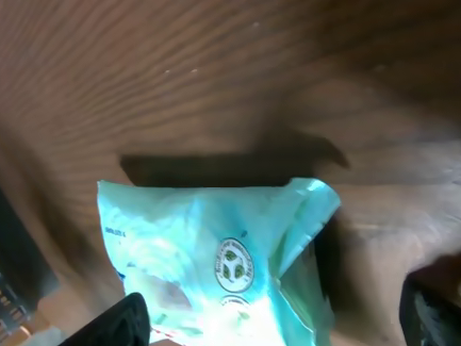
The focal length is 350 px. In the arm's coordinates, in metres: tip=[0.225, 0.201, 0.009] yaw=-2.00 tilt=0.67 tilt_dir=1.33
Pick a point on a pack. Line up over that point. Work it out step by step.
Pack: pixel (218, 266)
Going straight down, the gripper lands at: (267, 317)
Error right in the picture ≈ -0.018 m
Error up in the picture ≈ 0.010 m
Picture right, in the arm's axes = (cos(yaw), sin(yaw)) = (cos(-2.00), sin(-2.00)) = (-0.416, -0.909)
Picture up, in the arm's axes = (-sin(yaw), cos(yaw)) = (0.909, -0.416)
Move = error right × picture right + error up × picture up = -0.018 × (-0.416, -0.909) + 0.010 × (0.909, -0.416) = (0.017, 0.012) m
Goal = tip + move = (0.225, 0.201) + (0.017, 0.012) = (0.242, 0.213) m
Length of the move = √(0.017² + 0.012²) = 0.021 m
Lined up before the move (within 0.02 m)? 0.021 ≥ 0.02, so no
